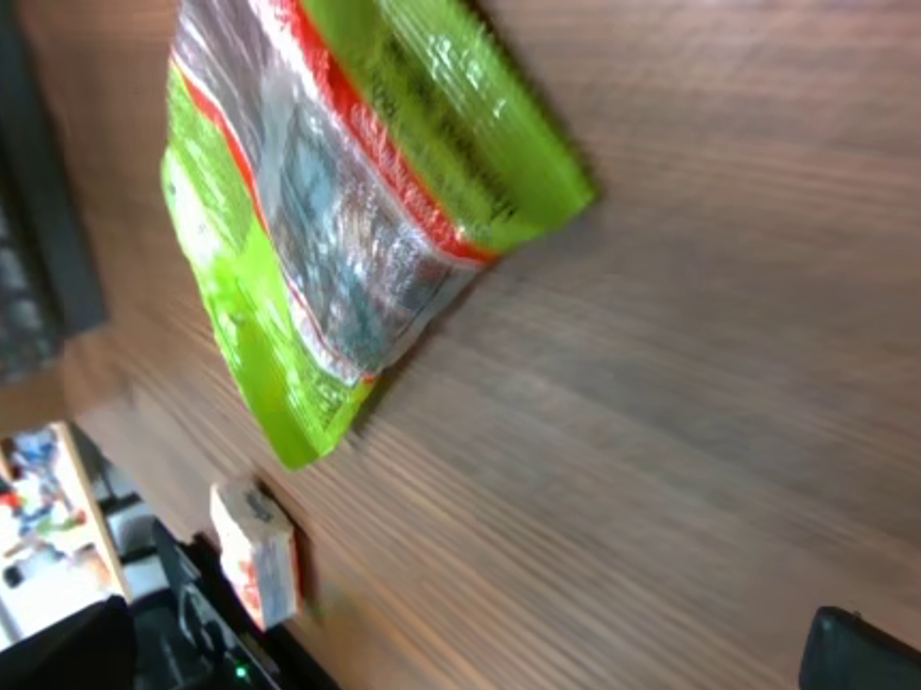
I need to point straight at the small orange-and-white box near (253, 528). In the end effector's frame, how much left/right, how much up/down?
Go 0.112 m left and 0.144 m down.

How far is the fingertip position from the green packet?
0.108 m away.

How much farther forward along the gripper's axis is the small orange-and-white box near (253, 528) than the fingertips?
That'd be 0.221 m.

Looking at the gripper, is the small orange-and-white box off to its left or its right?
Left!

